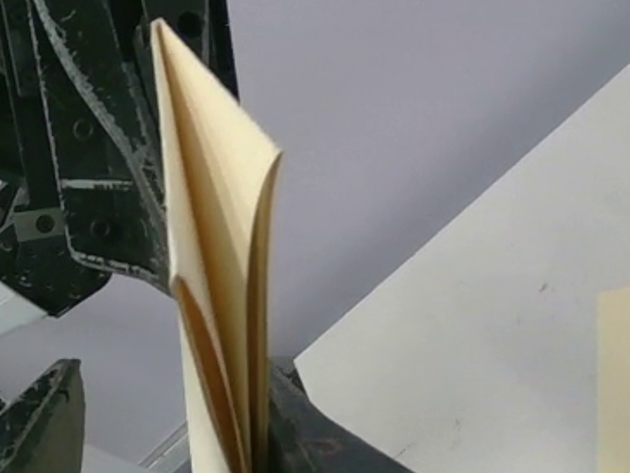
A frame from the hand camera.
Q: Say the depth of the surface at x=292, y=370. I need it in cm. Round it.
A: About 89 cm
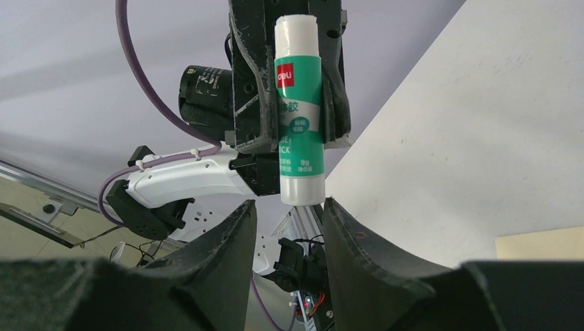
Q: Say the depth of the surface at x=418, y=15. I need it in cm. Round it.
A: About 73 cm
